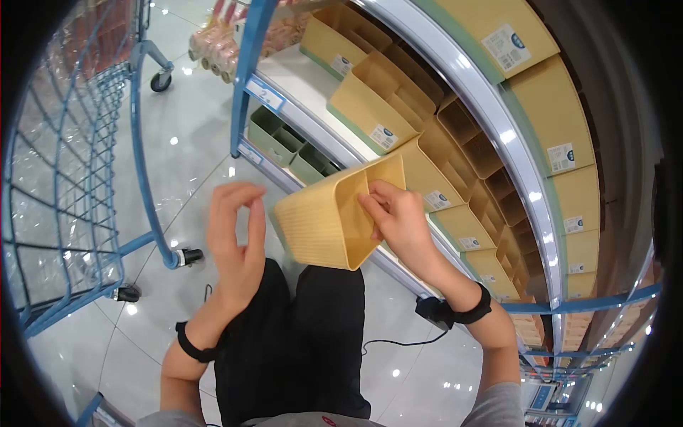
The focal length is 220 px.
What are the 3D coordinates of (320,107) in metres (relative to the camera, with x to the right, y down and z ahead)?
(-0.030, -0.206, 0.388)

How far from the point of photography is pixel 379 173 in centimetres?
32.9

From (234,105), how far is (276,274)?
1.434 ft

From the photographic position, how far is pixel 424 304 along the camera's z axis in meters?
0.269

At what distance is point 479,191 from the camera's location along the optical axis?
41.4 cm

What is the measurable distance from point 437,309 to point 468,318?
48 mm

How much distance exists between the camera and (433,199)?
40.5cm

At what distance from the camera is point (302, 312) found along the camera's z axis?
17.75 inches

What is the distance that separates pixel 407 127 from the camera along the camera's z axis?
335mm

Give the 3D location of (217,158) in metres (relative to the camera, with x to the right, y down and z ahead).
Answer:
(-0.419, -0.197, 0.676)

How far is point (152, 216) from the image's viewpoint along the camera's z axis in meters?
0.363

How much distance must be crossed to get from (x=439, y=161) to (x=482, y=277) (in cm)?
38.7

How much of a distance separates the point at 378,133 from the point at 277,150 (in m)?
0.302

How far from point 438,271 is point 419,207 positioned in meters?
0.073

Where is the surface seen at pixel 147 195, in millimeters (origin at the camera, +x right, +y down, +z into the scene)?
(-412, -43, 346)

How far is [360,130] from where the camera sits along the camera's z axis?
0.398 meters

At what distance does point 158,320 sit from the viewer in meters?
0.463

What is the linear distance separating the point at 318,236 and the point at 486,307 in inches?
8.96
